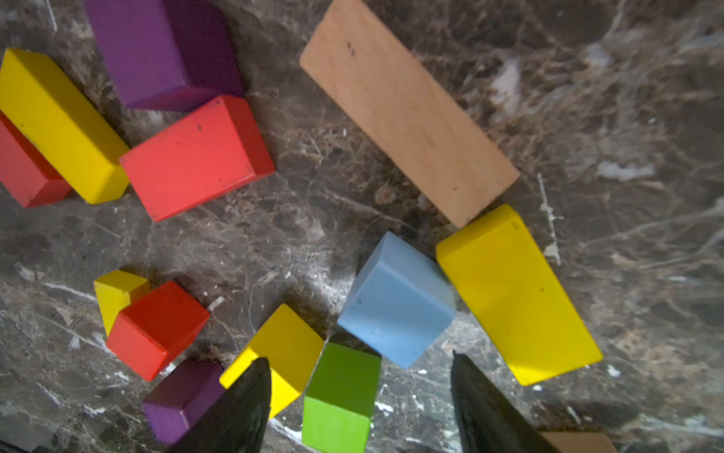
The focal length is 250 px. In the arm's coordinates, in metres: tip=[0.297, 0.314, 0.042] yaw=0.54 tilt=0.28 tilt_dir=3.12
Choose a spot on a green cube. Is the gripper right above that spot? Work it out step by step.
Green cube: at (340, 392)
Spot straight below the gripper: (376, 316)
Gap right in the picture ≈ -0.012 m
Gap up in the picture ≈ -0.022 m
Picture right, in the arm's axes = (cos(yaw), sin(yaw)) = (cos(0.54), sin(0.54)) = (0.858, 0.514)
Picture up, in the arm's axes = (-sin(yaw), cos(yaw)) = (-0.514, 0.858)
Move = gap right · picture right + gap up · picture up = -0.012 · (0.858, 0.514) + (-0.022) · (-0.514, 0.858) = (0.001, -0.025) m
Goal = tip + move = (0.297, 0.314) + (0.001, -0.025) = (0.298, 0.289) m
Length of the move = √(0.001² + (-0.025)²) = 0.025 m
Lined up (within 0.02 m)? 0.025 ≥ 0.02, so no
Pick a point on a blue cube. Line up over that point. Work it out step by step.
Blue cube: at (396, 302)
Spot straight below the gripper: (376, 316)
Gap right in the picture ≈ 0.011 m
Gap up in the picture ≈ 0.028 m
Picture right, in the arm's axes = (cos(yaw), sin(yaw)) = (cos(0.54), sin(0.54)) = (0.858, 0.514)
Picture up, in the arm's axes = (-sin(yaw), cos(yaw)) = (-0.514, 0.858)
Move = gap right · picture right + gap up · picture up = 0.011 · (0.858, 0.514) + 0.028 · (-0.514, 0.858) = (-0.005, 0.030) m
Goal = tip + move = (0.297, 0.314) + (-0.005, 0.030) = (0.292, 0.344) m
Length of the move = √((-0.005)² + 0.030²) = 0.030 m
Lined up before the move (within 0.02 m)? 0.030 ≥ 0.02, so no
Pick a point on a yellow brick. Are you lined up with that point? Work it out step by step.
Yellow brick: at (516, 293)
Spot straight below the gripper: (376, 316)
Gap right in the picture ≈ 0.051 m
Gap up in the picture ≈ 0.029 m
Picture right, in the arm's axes = (cos(yaw), sin(yaw)) = (cos(0.54), sin(0.54)) = (0.858, 0.514)
Picture up, in the arm's axes = (-sin(yaw), cos(yaw)) = (-0.514, 0.858)
Move = gap right · picture right + gap up · picture up = 0.051 · (0.858, 0.514) + 0.029 · (-0.514, 0.858) = (0.029, 0.051) m
Goal = tip + move = (0.297, 0.314) + (0.029, 0.051) = (0.326, 0.365) m
Length of the move = √(0.029² + 0.051²) = 0.059 m
Lined up (within 0.02 m)? 0.059 ≥ 0.02, so no
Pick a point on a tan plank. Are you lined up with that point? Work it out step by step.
Tan plank: at (408, 110)
Spot straight below the gripper: (376, 316)
Gap right in the picture ≈ 0.010 m
Gap up in the picture ≈ 0.085 m
Picture right, in the arm's axes = (cos(yaw), sin(yaw)) = (cos(0.54), sin(0.54)) = (0.858, 0.514)
Picture up, in the arm's axes = (-sin(yaw), cos(yaw)) = (-0.514, 0.858)
Move = gap right · picture right + gap up · picture up = 0.010 · (0.858, 0.514) + 0.085 · (-0.514, 0.858) = (-0.035, 0.078) m
Goal = tip + move = (0.297, 0.314) + (-0.035, 0.078) = (0.262, 0.392) m
Length of the move = √((-0.035)² + 0.078²) = 0.085 m
Lined up (within 0.02 m)? 0.085 ≥ 0.02, so no
